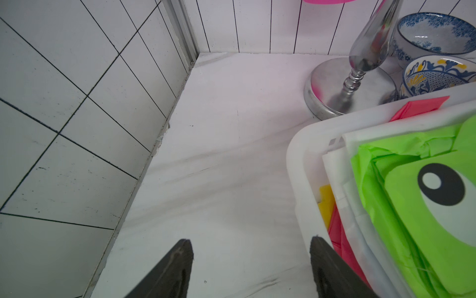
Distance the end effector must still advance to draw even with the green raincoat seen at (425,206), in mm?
I'd say 12 mm.
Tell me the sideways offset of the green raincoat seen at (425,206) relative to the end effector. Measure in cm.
It's 10.9 cm to the right.
